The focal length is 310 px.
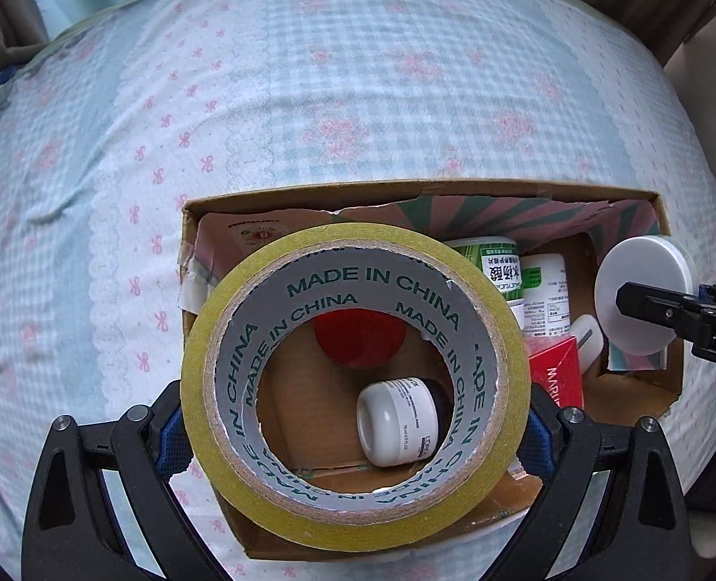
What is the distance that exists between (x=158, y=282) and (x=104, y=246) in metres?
0.087

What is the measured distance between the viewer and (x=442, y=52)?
27.8 centimetres

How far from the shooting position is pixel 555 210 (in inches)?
6.36

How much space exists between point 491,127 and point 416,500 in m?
0.323

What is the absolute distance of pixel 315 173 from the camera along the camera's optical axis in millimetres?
252

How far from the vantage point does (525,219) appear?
0.173 m

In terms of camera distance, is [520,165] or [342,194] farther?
[520,165]

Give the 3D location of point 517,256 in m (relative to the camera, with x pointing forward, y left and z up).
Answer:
(0.176, -0.100, 0.020)

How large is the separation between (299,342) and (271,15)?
406 millimetres

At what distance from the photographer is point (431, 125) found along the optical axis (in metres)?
0.264

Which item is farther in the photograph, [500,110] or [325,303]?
[500,110]

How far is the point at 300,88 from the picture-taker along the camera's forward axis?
264mm

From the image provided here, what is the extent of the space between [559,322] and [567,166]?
19.4 cm

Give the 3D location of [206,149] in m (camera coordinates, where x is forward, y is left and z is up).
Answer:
(0.251, 0.146, 0.133)

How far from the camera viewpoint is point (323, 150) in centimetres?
25.5

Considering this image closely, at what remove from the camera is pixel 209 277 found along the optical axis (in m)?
0.138

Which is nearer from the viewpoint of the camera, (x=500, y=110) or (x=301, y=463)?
(x=301, y=463)

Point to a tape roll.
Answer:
(355,384)
